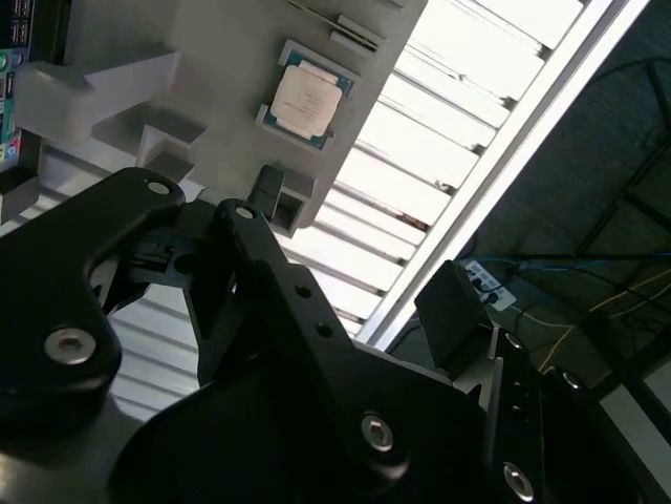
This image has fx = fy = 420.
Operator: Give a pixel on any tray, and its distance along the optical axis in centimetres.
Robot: (x=225, y=47), 29.3cm
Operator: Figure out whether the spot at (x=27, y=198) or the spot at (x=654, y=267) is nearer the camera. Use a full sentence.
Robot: Between the spot at (x=654, y=267) and the spot at (x=27, y=198), the one closer to the camera is the spot at (x=27, y=198).
